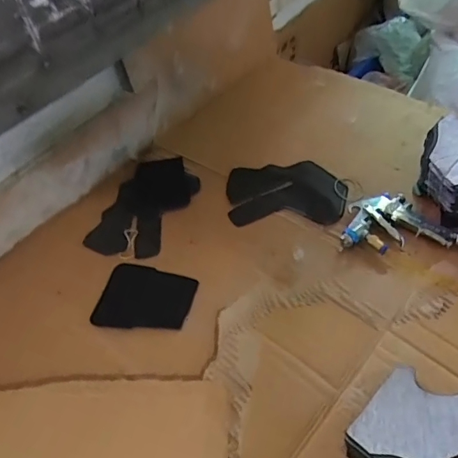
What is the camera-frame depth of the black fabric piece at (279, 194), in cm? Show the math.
Edge pixels: (225, 192), (348, 190)
Physical size parallel to the image plane ~ 19.9 cm
Size in the image = sqrt((348 - 225)**2 + (192 - 190)**2) = 123 px
Focal length ~ 470 px
Distance = focal length * physical size / size in the image = 470 * 19.9 / 123 = 76.0 cm
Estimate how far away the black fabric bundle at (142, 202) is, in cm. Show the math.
Edge pixels: (180, 157), (113, 255)
Physical size parallel to the image plane ~ 19.3 cm
Size in the image = sqrt((180 - 113)**2 + (255 - 157)**2) = 119 px
Distance = focal length * physical size / size in the image = 470 * 19.3 / 119 = 76.2 cm
